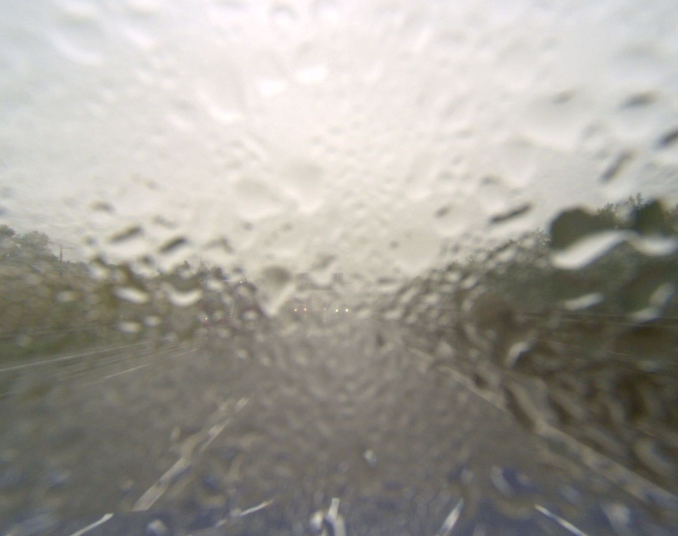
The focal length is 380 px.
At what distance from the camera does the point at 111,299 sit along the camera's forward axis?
99.4ft

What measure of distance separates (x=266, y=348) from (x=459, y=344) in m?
7.15

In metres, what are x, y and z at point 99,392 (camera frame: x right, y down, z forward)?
(-4.75, 2.50, 7.27)

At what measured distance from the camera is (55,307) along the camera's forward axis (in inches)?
867

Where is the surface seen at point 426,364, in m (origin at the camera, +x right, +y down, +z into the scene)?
(2.30, 2.57, 9.74)

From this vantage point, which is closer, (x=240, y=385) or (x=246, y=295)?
(x=240, y=385)

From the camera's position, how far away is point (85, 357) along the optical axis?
13247 mm

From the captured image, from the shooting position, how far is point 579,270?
46070 mm

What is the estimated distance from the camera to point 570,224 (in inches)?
2255

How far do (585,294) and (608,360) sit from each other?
4158 cm

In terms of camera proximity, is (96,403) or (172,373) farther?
(172,373)

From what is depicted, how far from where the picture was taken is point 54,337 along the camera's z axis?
16078 millimetres

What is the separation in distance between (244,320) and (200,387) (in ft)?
54.4

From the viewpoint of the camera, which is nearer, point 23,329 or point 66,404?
point 66,404

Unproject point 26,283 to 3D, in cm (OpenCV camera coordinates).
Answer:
(-2024, 114, 2447)

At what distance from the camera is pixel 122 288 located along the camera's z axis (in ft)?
116

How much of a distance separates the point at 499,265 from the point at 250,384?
2885 inches

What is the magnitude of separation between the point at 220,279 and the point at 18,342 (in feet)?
35.7

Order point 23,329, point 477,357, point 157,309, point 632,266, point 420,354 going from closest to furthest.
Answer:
point 477,357 < point 420,354 < point 23,329 < point 157,309 < point 632,266

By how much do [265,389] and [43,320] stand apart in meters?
19.0

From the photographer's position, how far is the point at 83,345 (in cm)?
1744

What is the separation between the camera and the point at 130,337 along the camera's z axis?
2134 centimetres

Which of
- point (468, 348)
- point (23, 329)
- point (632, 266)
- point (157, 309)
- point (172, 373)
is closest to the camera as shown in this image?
point (172, 373)
